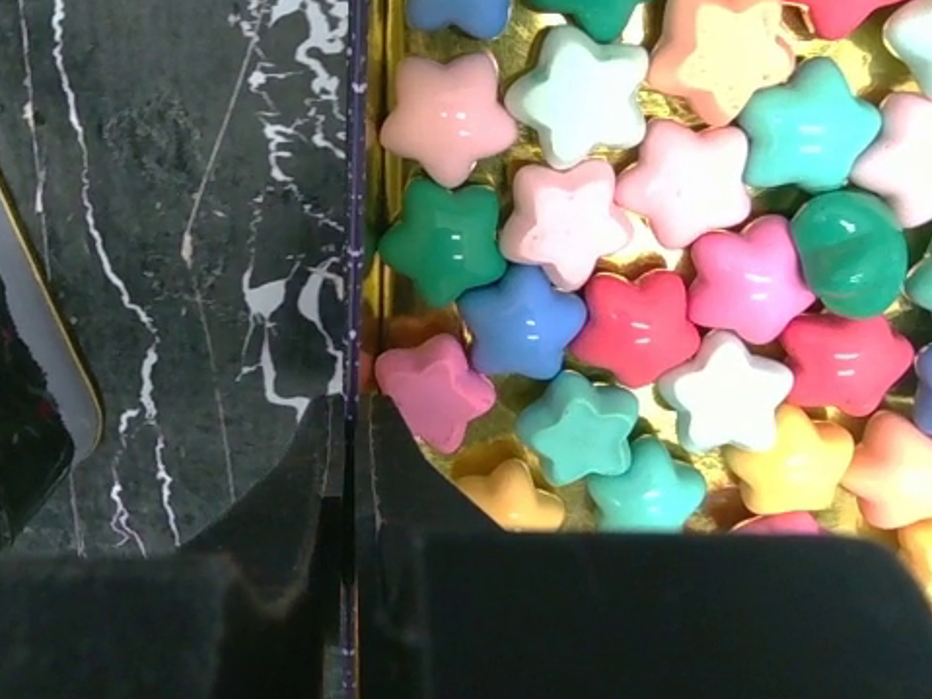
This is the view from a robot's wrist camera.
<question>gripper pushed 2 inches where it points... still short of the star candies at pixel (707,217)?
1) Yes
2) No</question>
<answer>2</answer>
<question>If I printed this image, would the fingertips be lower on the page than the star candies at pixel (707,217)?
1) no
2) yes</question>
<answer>2</answer>
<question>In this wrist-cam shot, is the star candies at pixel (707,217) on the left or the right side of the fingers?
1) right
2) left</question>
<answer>1</answer>
